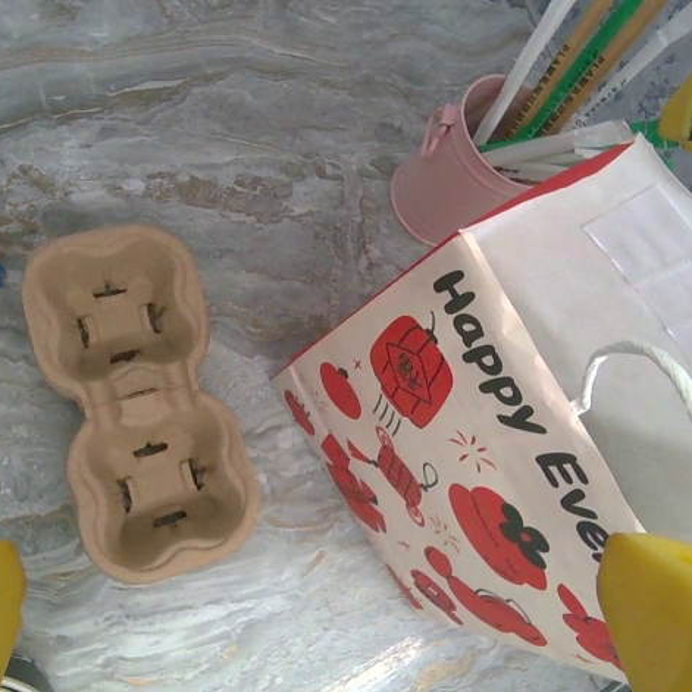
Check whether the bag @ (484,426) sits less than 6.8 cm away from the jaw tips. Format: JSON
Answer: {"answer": false}
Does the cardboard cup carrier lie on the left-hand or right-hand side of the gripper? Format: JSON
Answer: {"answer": "left"}
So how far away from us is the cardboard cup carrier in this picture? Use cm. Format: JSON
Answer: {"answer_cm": 34}
